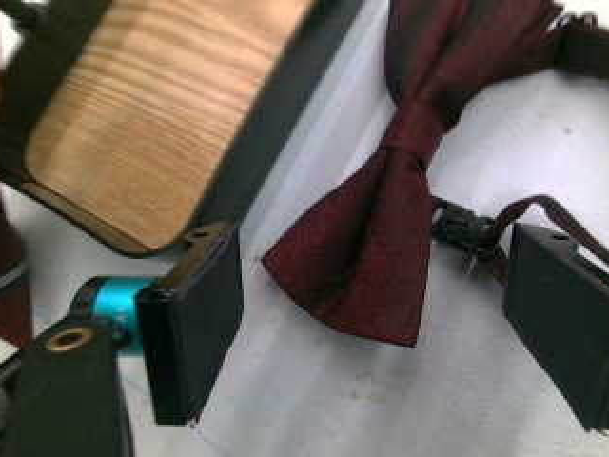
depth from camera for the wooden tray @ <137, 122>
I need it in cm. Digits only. 16.1
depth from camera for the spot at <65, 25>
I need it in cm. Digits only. 16.5
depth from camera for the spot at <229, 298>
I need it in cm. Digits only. 9.7
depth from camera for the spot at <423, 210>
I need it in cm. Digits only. 11.3
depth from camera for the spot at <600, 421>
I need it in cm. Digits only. 6.4
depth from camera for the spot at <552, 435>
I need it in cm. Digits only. 11.4
